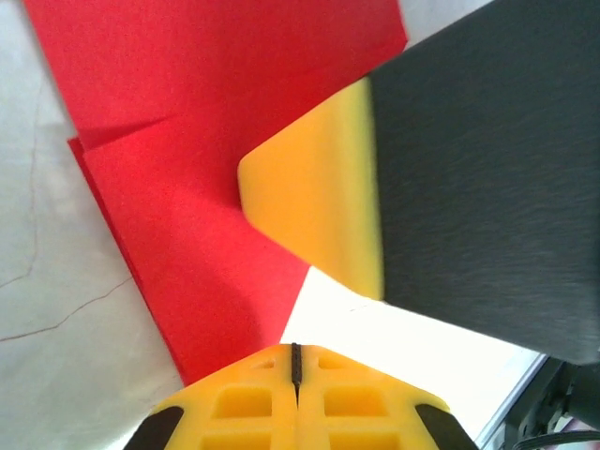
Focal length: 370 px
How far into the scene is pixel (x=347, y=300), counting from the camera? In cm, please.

around 12.5 centimeters

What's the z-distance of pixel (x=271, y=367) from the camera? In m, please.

around 0.079 meters

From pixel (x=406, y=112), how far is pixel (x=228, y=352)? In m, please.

around 0.076 meters

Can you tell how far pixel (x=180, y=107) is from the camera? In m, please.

around 0.077 meters

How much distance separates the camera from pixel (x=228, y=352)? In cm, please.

around 9.8 centimeters

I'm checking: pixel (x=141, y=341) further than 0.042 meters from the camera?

yep

